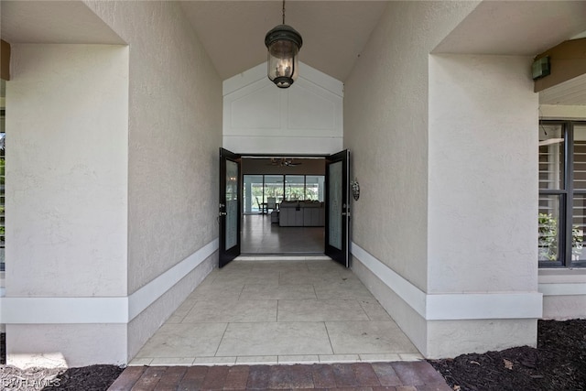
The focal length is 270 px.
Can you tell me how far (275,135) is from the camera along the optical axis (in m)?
4.89

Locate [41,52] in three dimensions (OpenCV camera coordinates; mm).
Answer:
(-1803, -1024, 1916)

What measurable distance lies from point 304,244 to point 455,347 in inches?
178

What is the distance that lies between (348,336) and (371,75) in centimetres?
294

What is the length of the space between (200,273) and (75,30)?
9.47 ft

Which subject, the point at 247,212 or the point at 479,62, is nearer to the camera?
the point at 479,62

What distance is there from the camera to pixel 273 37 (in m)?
2.22

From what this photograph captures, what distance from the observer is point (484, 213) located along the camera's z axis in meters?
2.05

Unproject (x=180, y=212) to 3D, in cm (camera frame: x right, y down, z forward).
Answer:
(-125, 19, 297)

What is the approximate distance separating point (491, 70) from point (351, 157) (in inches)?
90.9

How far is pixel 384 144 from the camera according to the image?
2885 millimetres

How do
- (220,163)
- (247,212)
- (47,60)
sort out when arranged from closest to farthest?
(47,60) < (220,163) < (247,212)

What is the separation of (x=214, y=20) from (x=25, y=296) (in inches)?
129

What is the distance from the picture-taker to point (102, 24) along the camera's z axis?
5.60ft

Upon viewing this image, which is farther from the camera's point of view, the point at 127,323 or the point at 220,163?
the point at 220,163

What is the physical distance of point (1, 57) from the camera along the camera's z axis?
184cm

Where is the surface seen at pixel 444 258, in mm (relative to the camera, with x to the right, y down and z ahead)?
(1155, 482, 2037)

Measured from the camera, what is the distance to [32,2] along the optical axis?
149cm

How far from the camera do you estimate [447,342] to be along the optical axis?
206 centimetres

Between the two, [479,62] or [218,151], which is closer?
[479,62]

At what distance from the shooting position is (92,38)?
184 cm

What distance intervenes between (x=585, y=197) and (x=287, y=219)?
7.87 metres

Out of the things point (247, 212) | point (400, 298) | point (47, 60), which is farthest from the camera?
point (247, 212)
